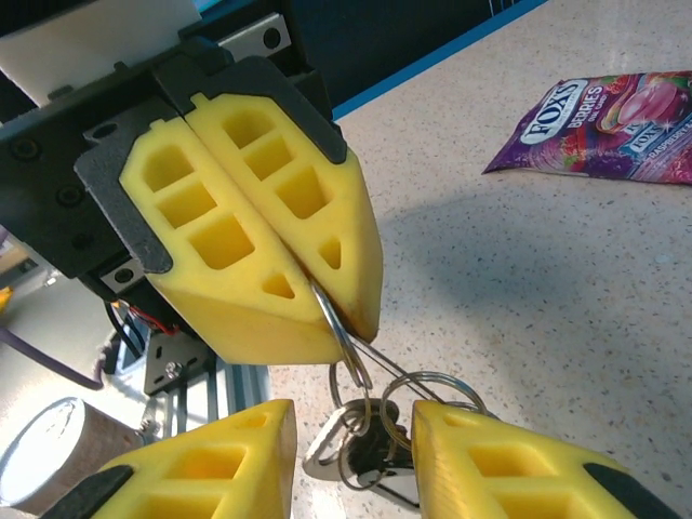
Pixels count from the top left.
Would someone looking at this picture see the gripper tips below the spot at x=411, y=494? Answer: No
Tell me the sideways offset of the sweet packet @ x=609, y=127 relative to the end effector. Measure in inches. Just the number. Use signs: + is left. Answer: -8.1
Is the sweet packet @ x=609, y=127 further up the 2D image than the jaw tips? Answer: Yes
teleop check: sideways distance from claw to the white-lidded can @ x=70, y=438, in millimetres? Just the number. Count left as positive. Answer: 191
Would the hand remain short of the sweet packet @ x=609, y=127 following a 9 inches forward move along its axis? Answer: Yes
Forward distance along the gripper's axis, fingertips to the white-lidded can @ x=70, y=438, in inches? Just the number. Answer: 5.3
